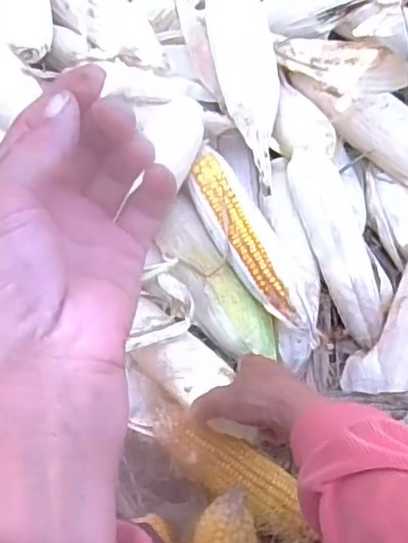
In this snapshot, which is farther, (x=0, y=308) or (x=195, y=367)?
(x=195, y=367)

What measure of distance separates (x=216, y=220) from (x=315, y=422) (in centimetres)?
27.5

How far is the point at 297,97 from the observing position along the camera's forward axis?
691mm

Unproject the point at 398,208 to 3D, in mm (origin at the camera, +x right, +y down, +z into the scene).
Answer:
(220, -72, 707)

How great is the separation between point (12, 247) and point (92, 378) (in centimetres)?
5.4

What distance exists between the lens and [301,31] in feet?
2.414

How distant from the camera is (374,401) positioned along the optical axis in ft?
2.046

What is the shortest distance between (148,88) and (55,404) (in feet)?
1.773

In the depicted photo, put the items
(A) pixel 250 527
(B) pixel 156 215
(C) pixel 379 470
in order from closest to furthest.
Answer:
(B) pixel 156 215, (C) pixel 379 470, (A) pixel 250 527

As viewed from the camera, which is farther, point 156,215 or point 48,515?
point 156,215

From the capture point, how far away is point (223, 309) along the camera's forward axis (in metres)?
0.643

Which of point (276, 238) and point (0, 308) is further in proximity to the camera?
point (276, 238)

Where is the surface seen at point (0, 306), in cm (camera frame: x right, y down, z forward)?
(-6.9, 1.2, 21.0)

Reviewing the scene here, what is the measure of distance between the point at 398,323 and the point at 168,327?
9.33 inches

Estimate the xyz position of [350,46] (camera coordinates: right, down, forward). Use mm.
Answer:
(154, -236, 654)

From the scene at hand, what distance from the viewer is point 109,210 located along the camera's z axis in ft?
0.904

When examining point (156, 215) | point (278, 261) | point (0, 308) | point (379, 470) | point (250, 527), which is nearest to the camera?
point (0, 308)

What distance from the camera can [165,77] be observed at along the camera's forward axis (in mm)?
693

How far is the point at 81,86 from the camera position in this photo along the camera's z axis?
0.814 feet

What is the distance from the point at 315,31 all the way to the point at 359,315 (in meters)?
0.341

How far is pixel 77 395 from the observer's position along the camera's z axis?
219 millimetres

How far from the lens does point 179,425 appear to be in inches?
23.51

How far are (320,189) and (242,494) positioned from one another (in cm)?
30.8
